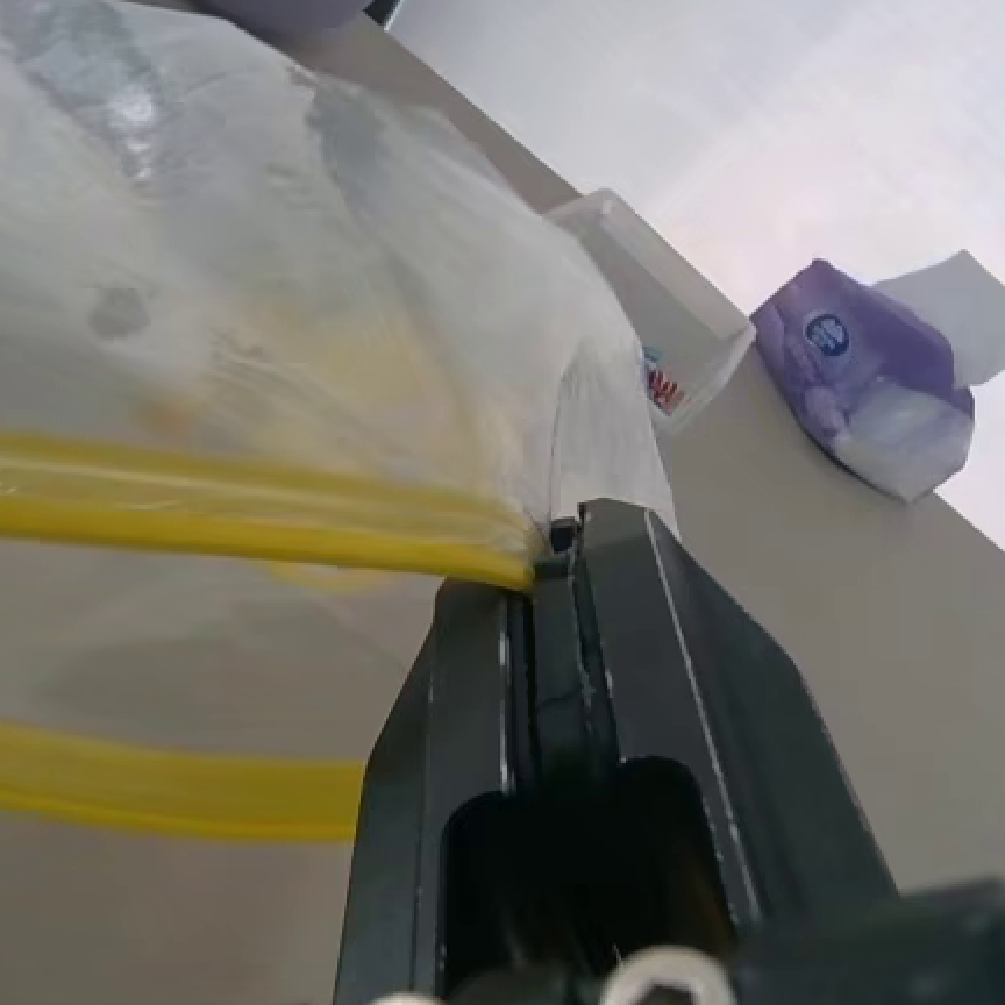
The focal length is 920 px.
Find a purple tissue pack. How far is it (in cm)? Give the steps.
Location: (875, 368)
Edges: (803, 273), (973, 418)
Apparent span = √((973 - 803)² + (418 - 273)²) = 223 px
Actual span ≈ 12.9 cm
Distance from the camera = focal length · actual span / apparent span = 920 · 12.9 / 223 = 53.2 cm
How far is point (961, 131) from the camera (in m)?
0.661
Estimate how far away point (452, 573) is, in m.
0.078
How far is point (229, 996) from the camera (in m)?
0.152
